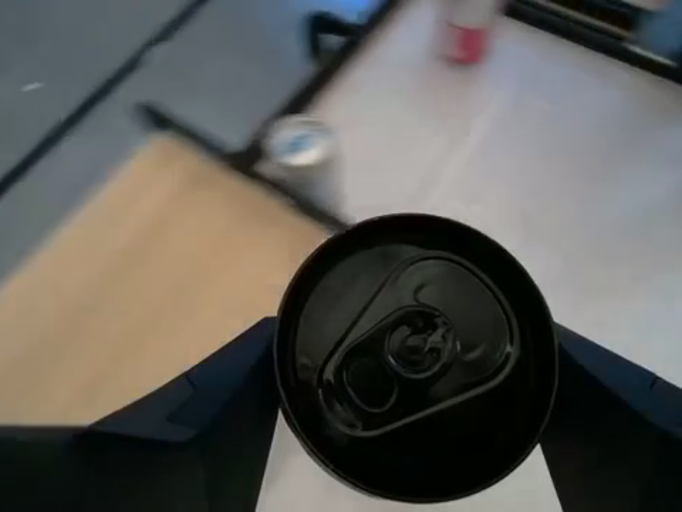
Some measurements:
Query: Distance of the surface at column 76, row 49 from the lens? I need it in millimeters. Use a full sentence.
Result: The surface at column 76, row 49 has a depth from the camera of 1832 millimeters.
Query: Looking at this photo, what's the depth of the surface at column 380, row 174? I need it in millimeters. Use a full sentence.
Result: In camera coordinates, the surface at column 380, row 174 has a depth of 522 millimeters.
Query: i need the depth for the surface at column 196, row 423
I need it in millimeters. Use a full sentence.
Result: The distance between the lens and the surface at column 196, row 423 is 64 millimeters.
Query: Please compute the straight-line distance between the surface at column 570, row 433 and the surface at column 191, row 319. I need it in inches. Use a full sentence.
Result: Between the surface at column 570, row 433 and the surface at column 191, row 319, the distance is 10.8 inches.
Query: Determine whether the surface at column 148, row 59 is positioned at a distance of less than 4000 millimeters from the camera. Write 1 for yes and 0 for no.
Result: 1
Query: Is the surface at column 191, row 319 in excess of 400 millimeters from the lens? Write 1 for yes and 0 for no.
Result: 0
